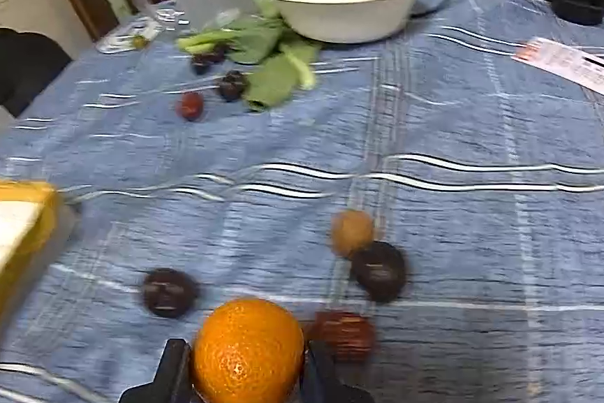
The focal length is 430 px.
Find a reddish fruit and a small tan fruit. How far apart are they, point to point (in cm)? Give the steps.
Reddish fruit: pixel (346, 335), depth ≈ 15.7 cm
Small tan fruit: pixel (351, 232), depth ≈ 18.7 cm
Gap across the image ≈ 4.1 cm
Depth gap = 18.7 - 15.7 = 3.0 cm
Distance = √(gap across the image² + depth gap²) = √(4.1² + 3.0²) = 5.1 cm
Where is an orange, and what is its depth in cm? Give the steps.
Location: (248, 360)
Edges: (196, 335), (297, 381)
Apparent size = √((297 - 196)² + (381 - 335)²) = 111 px
True size ≈ 2.9 cm
Depth = focal length × true size / apparent size = 430 × 2.9 / 111 = 11.2 cm
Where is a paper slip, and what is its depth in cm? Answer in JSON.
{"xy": [570, 64], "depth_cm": 22.9}
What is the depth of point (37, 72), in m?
1.202
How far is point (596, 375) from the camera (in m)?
0.115
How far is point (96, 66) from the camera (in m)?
0.543
